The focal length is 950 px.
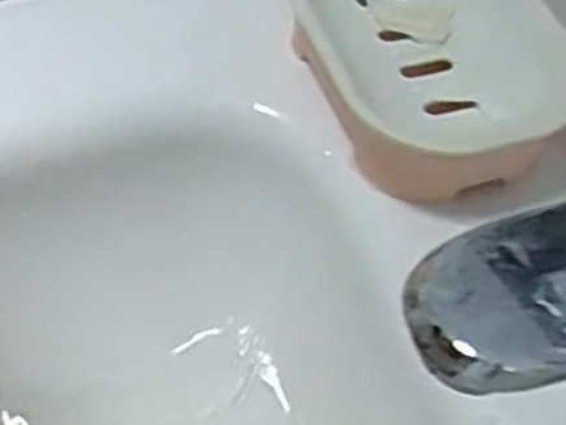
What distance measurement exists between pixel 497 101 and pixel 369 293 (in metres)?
0.096

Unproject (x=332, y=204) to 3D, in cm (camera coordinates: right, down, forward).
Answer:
(2.2, -0.3, 41.9)

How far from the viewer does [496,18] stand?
0.411 metres

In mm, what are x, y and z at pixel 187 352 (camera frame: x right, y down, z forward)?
(-45, 66, 442)

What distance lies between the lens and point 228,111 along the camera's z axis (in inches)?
16.94

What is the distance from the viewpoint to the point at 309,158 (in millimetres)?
424

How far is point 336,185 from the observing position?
416 millimetres

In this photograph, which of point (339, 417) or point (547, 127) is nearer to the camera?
point (547, 127)

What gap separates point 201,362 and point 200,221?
6.7 centimetres

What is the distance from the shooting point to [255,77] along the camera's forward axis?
1.401 feet

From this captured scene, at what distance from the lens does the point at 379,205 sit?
0.401 meters

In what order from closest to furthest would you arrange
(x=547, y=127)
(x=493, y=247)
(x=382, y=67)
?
(x=493, y=247) < (x=547, y=127) < (x=382, y=67)

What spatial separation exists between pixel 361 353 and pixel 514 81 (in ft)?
0.426

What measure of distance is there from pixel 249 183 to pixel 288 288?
5.1 cm

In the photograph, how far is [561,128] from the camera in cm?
36.4

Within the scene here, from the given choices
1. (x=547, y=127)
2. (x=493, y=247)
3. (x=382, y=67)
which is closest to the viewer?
(x=493, y=247)

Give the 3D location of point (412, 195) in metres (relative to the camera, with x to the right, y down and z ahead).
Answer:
(0.052, -0.007, 0.388)

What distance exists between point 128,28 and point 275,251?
0.403ft

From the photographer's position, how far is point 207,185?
43.5cm

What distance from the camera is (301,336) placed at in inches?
17.15

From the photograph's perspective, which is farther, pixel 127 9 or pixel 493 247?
pixel 127 9

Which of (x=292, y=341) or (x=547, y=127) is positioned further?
(x=292, y=341)
